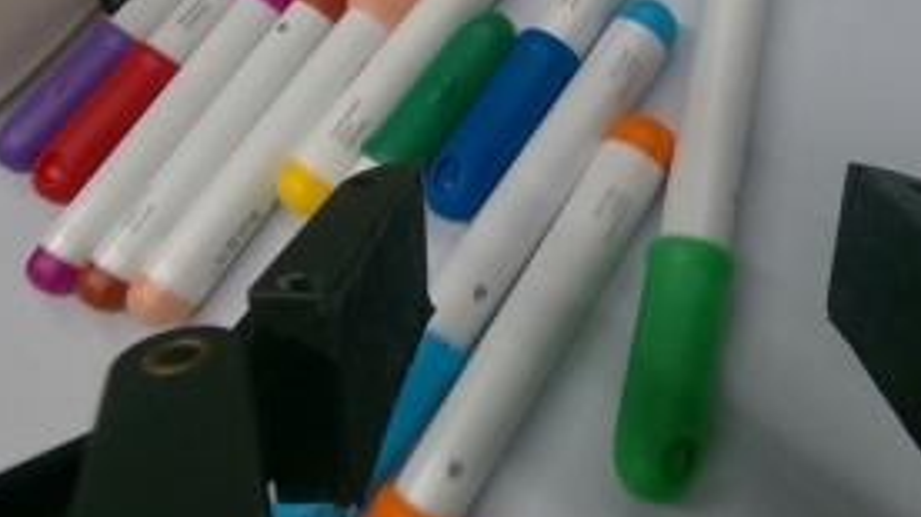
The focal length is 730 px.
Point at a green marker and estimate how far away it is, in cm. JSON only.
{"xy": [672, 381], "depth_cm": 12.8}
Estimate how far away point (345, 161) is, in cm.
16.6
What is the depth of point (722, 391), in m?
0.139
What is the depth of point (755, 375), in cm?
14.0
